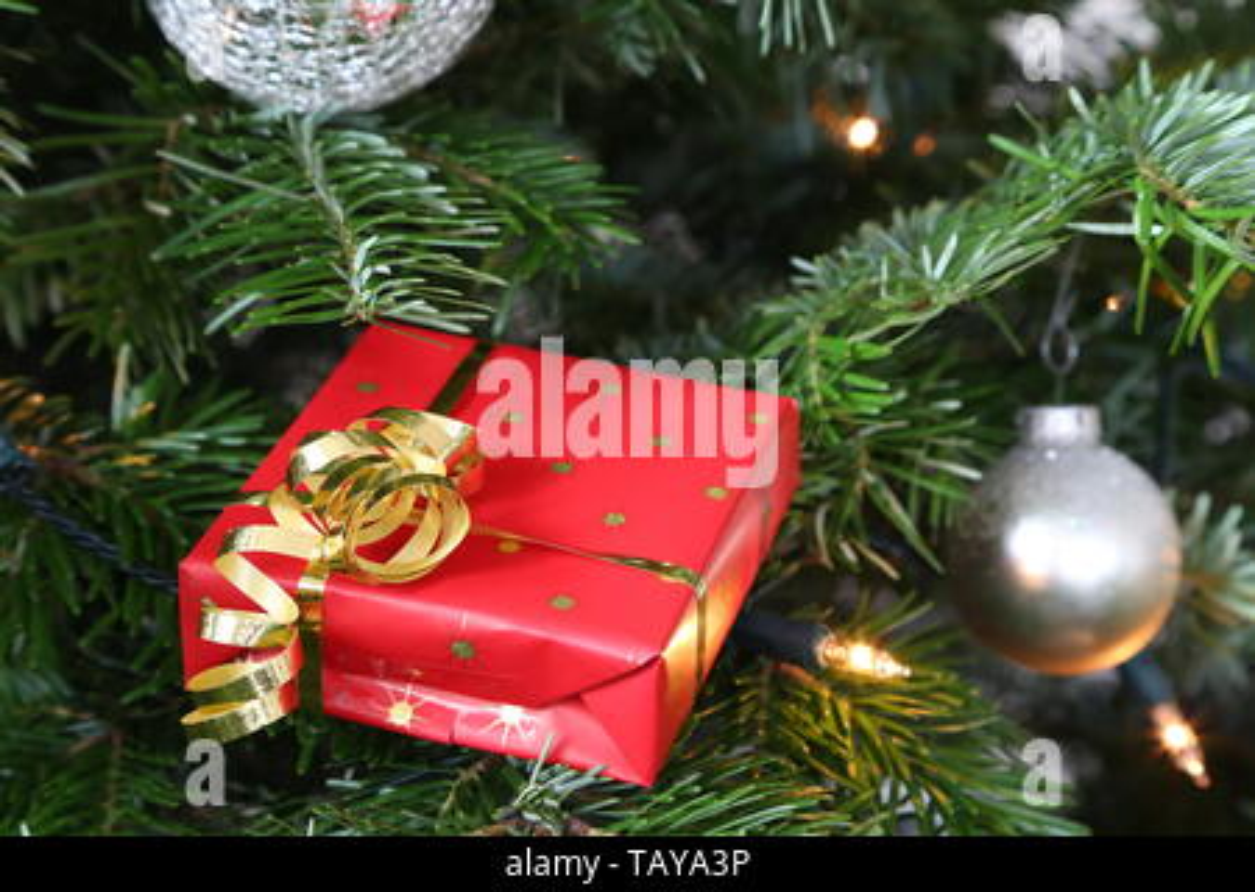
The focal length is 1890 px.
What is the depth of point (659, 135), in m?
0.558
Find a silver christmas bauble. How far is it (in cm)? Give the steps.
Location: (1063, 550)
Edge pixels: (1063, 408), (1066, 673)
Size in pixels = √((1066 − 1063)² + (673 − 408)²) = 265 px
Actual size ≈ 6.4 cm
Distance = focal length × actual size / size in pixels = 1890 × 6.4 / 265 = 45.6 cm
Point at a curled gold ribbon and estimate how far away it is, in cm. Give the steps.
Location: (338, 536)
Edge pixels: (188, 681), (478, 469)
Size in pixels = √((478 − 188)² + (681 − 469)²) = 359 px
Actual size ≈ 7.3 cm
Distance = focal length × actual size / size in pixels = 1890 × 7.3 / 359 = 38.4 cm
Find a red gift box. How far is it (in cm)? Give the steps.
Location: (542, 586)
Edge pixels: (185, 648), (793, 486)
Size in pixels = √((793 − 185)² + (648 − 486)²) = 629 px
Actual size ≈ 13.0 cm
Distance = focal length × actual size / size in pixels = 1890 × 13.0 / 629 = 39.1 cm
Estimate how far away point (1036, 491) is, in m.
0.457
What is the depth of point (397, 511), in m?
0.388
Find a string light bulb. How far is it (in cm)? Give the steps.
Location: (860, 659)
Edge pixels: (818, 645), (910, 673)
Size in pixels = √((910 − 818)² + (673 − 645)²) = 96 px
Actual size ≈ 2.1 cm
Distance = focal length × actual size / size in pixels = 1890 × 2.1 / 96 = 41.3 cm
